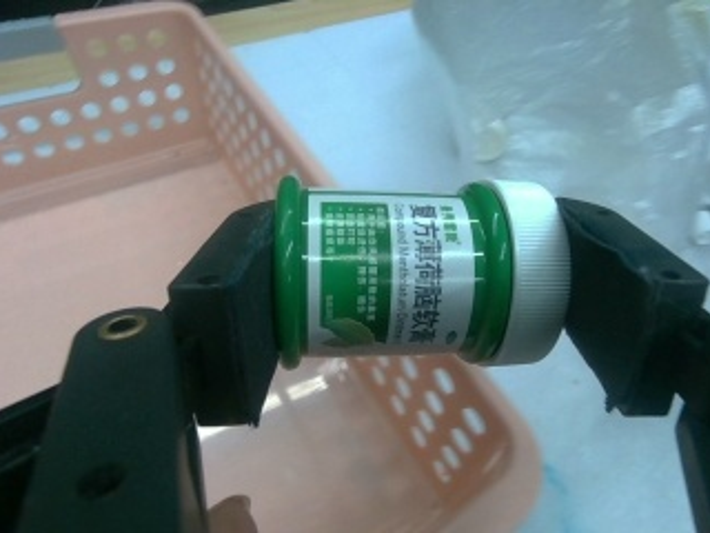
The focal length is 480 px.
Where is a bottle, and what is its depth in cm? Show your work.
Location: (416, 274)
Edges: (276, 273), (569, 273)
Apparent size = 569 - 276 = 293 px
Actual size ≈ 5.1 cm
Distance = focal length × actual size / apparent size = 480 × 5.1 / 293 = 8.4 cm
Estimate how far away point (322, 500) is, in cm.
18.7
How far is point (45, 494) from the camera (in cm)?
4.3
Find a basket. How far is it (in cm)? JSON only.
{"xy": [85, 180], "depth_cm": 27.8}
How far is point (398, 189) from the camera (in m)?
0.298
